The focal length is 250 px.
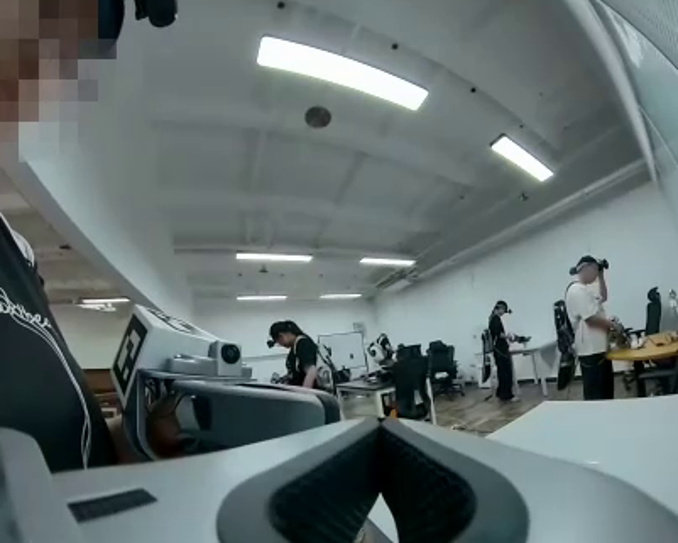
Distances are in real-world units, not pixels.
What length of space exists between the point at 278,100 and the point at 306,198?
1856 millimetres

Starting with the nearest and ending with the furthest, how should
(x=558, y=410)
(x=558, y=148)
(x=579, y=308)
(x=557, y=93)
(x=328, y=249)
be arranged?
(x=558, y=410) → (x=579, y=308) → (x=557, y=93) → (x=558, y=148) → (x=328, y=249)

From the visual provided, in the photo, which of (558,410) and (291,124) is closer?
(558,410)

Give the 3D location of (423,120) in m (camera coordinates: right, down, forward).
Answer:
(1.040, -2.015, 3.027)

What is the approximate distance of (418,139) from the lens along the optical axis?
3316 millimetres

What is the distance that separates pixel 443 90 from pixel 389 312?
5.309m

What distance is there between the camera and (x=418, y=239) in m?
5.960

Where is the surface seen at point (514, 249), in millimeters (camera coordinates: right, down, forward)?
(3471, -513, 4353)

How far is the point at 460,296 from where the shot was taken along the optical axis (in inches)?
215.26

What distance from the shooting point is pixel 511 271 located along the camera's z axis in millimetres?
4376

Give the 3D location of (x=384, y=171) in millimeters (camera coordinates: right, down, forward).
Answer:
(691, -1609, 3946)

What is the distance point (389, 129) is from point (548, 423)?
138.75 inches

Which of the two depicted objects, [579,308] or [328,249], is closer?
[579,308]

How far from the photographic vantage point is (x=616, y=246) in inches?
103.50

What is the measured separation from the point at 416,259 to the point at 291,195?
325.1cm

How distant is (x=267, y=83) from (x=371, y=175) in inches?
81.37

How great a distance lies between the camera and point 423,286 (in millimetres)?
6535

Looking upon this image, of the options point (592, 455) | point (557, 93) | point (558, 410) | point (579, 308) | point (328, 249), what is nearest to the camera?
point (592, 455)

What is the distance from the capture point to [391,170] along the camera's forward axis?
3913mm

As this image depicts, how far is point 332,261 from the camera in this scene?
6.085 meters

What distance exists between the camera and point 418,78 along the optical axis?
2473 millimetres

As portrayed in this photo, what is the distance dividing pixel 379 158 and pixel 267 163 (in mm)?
1615
